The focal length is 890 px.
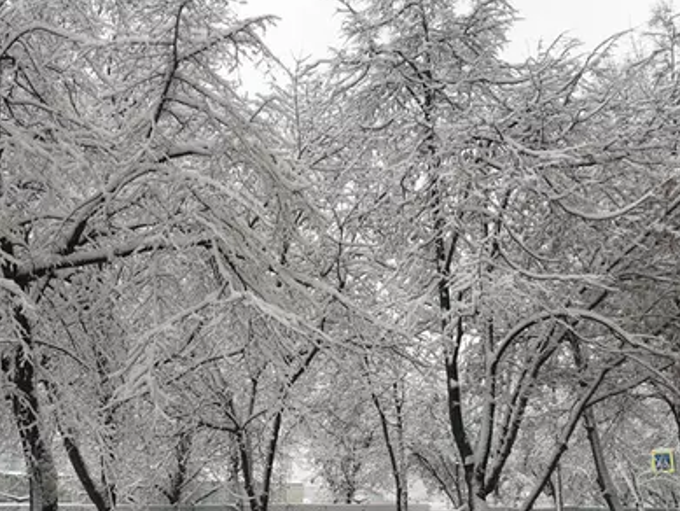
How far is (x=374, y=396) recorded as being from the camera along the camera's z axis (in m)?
17.7

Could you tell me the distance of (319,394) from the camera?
64.7ft

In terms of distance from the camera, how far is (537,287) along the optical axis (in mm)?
12351

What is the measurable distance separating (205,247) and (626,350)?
6.74m

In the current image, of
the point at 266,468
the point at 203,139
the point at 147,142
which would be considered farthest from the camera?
the point at 266,468

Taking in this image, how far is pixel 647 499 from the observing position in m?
51.6

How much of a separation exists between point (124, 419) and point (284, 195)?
3.65 metres

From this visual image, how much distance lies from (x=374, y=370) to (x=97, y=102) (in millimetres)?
6966

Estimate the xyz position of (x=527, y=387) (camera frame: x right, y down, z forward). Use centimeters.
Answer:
(281, 200, 1368)

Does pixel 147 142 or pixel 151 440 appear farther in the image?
pixel 151 440

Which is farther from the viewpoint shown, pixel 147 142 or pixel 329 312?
pixel 329 312

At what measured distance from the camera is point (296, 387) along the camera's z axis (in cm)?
1584

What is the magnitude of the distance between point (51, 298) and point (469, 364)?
29.2 ft

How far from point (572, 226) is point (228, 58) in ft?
22.6

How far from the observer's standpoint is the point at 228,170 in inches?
350

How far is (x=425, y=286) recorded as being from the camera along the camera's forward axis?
44.2ft

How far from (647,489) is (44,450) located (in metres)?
45.9

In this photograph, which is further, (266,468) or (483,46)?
(266,468)

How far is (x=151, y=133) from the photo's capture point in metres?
7.74

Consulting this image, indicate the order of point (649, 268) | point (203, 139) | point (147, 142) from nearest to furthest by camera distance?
point (147, 142) → point (203, 139) → point (649, 268)

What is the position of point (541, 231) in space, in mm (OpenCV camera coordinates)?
(3062, -352, 14002)

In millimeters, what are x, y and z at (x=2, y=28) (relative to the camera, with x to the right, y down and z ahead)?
(-2963, -1993, 7701)

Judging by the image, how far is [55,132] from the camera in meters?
7.51
